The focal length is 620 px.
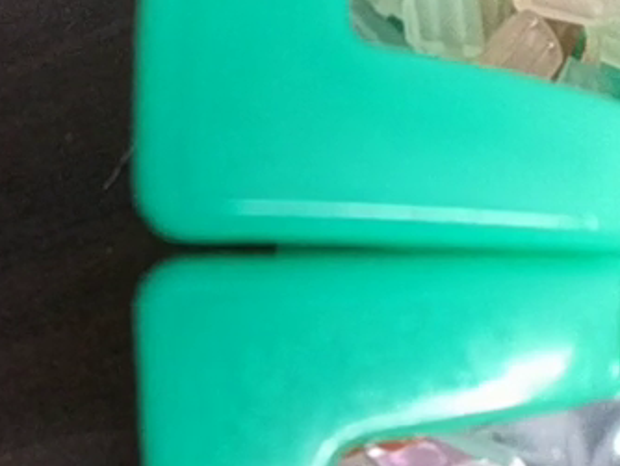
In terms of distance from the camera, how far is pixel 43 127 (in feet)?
0.44

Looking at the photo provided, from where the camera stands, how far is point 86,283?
0.442 feet

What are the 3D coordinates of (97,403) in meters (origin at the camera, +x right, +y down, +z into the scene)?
(-0.049, 0.039, 0.134)

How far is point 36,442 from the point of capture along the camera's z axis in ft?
0.43

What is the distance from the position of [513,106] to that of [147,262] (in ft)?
0.37

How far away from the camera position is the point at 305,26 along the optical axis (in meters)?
0.03

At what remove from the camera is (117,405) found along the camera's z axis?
136 mm

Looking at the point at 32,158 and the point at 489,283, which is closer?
the point at 489,283

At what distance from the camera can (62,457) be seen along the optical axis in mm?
132

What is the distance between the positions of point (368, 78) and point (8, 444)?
133 mm

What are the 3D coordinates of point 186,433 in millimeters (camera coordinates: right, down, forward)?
(-7, 11, 33)

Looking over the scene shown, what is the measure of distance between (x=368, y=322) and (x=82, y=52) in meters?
0.12

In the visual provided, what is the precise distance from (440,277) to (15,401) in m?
0.12

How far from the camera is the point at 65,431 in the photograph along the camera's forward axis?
132 millimetres

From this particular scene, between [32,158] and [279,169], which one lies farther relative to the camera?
[32,158]

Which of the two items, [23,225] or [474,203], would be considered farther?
[23,225]

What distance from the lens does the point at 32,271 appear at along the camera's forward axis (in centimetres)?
13.2

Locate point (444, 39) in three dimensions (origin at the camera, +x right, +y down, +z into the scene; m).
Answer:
(0.026, -0.037, 0.115)

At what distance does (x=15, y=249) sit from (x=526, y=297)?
0.400ft

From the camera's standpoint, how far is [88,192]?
0.14m
